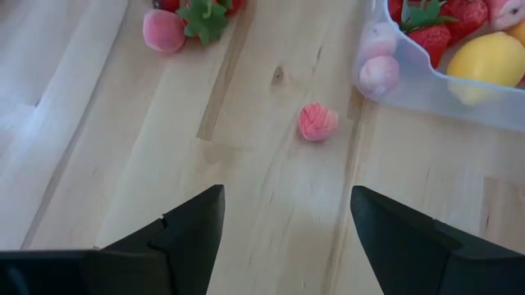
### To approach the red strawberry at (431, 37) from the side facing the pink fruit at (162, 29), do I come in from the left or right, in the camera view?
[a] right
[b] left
b

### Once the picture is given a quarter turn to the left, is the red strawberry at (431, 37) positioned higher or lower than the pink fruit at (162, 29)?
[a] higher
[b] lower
a

